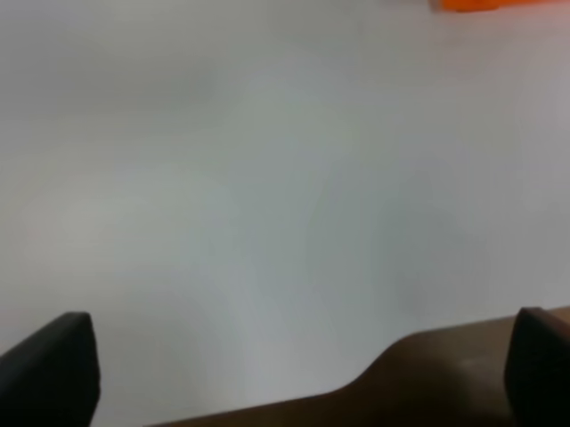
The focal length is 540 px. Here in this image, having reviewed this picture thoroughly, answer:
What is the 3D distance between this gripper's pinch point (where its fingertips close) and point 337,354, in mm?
196

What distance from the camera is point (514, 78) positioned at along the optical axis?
1.223 ft

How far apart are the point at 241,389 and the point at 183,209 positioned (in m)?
0.11

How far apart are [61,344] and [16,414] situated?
0.055 feet

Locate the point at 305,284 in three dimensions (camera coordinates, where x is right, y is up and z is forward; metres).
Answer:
(0.010, -0.040, 0.321)

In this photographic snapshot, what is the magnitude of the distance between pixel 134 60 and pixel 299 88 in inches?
4.26

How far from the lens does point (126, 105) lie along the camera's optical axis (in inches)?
13.48

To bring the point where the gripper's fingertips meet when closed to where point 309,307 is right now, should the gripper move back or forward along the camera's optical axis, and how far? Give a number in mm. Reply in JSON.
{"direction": "forward", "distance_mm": 194}

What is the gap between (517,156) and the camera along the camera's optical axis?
14.07 inches

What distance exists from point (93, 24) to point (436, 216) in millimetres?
254

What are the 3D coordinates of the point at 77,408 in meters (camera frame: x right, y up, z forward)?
(-0.044, -0.040, 0.114)

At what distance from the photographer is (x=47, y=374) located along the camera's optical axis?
3.99 inches

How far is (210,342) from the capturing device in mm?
308

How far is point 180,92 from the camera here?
34.8 cm

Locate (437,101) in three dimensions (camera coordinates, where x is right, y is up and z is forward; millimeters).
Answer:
(99, 77, 363)

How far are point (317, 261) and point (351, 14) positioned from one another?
176 millimetres

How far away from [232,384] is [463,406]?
13.2cm

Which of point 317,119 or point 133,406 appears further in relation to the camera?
point 317,119

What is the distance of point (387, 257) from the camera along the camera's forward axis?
1.084ft

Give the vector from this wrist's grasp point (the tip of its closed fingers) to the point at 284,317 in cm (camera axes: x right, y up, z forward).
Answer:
(-0.6, -2.9, 19.1)

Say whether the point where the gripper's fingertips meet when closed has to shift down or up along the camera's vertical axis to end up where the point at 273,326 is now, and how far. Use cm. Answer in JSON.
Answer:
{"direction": "down", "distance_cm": 3.4}

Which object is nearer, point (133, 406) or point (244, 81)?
point (133, 406)

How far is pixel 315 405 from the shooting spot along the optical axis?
12.00 inches

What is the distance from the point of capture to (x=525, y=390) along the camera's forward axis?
116mm
